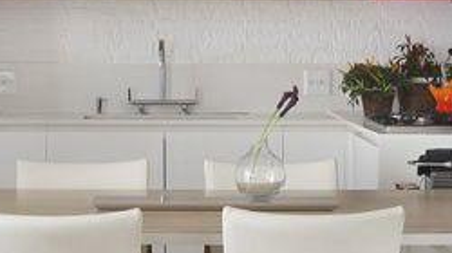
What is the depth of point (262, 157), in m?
4.516
